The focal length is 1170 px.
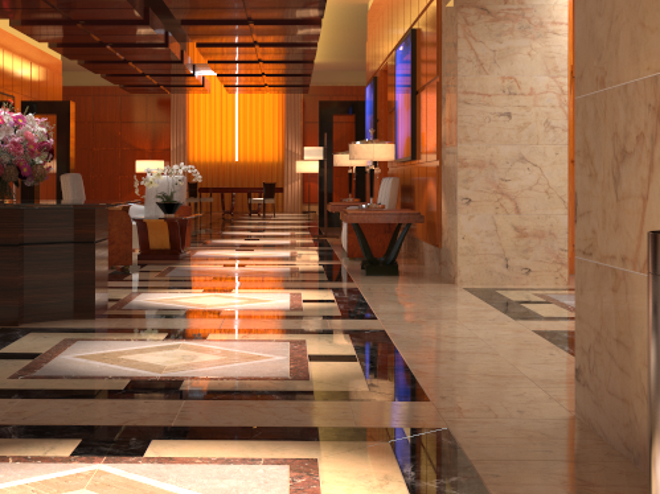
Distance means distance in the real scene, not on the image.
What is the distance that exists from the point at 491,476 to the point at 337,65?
97.5 ft

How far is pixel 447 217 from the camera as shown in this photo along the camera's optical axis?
35.2 feet

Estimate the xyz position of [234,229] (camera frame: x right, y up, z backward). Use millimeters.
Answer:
(-1789, 337, -21941)

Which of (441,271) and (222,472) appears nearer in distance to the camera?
(222,472)

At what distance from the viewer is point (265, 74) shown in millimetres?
26359

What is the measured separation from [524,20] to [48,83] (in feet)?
59.6

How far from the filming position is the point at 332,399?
477 centimetres

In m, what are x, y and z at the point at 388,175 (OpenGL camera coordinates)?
(0.82, 1.02, -16.62)

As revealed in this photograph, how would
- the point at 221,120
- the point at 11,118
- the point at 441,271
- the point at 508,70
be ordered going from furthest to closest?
the point at 221,120 > the point at 441,271 > the point at 508,70 > the point at 11,118

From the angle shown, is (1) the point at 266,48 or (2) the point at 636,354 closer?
(2) the point at 636,354

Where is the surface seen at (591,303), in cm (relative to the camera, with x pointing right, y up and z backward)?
(93, -20, -425)

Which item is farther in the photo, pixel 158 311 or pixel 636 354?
pixel 158 311

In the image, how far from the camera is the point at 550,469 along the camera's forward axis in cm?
366

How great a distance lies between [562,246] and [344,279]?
194 cm

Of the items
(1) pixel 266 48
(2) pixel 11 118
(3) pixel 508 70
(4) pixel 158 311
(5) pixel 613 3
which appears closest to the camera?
(5) pixel 613 3

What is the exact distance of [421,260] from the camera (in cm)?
1291

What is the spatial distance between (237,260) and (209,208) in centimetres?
2157

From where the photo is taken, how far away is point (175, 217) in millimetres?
12797

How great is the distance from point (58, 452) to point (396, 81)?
37.5 feet

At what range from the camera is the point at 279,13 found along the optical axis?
1650 cm

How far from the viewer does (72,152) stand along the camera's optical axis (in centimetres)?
2311

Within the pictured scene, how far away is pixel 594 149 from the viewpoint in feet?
13.7

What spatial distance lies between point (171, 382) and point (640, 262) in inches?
89.4
